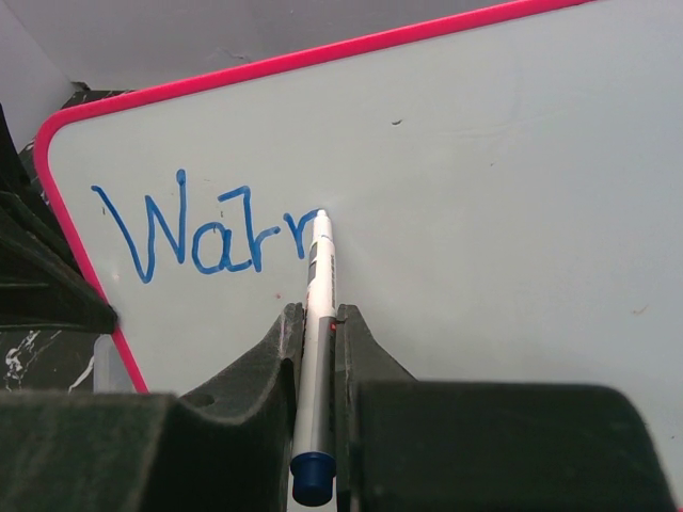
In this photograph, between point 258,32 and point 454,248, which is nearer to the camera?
point 454,248

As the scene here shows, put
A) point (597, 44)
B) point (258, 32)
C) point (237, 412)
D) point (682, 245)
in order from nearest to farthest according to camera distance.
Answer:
1. point (237, 412)
2. point (597, 44)
3. point (682, 245)
4. point (258, 32)

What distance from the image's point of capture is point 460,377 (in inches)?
8.71

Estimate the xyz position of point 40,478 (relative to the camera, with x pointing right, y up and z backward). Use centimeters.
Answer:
(-2.0, -1.5, -3.0)

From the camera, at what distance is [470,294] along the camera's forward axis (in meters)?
0.207

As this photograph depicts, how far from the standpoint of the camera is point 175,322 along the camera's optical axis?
22.9cm

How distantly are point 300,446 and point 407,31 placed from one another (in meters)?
0.151

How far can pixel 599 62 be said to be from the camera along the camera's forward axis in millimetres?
171

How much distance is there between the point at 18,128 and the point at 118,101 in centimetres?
69.1

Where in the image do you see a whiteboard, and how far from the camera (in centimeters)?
(555, 149), 18.2 centimeters

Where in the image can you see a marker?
[321,267]

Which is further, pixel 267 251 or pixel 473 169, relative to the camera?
pixel 267 251

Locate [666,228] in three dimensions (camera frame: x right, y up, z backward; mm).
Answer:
(135, 11, -189)

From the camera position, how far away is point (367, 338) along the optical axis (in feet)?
0.364

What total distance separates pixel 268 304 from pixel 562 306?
0.441ft

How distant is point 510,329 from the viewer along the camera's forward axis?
0.690 ft

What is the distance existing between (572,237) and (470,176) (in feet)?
0.169

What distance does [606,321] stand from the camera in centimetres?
20.5

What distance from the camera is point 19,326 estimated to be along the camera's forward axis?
0.716ft
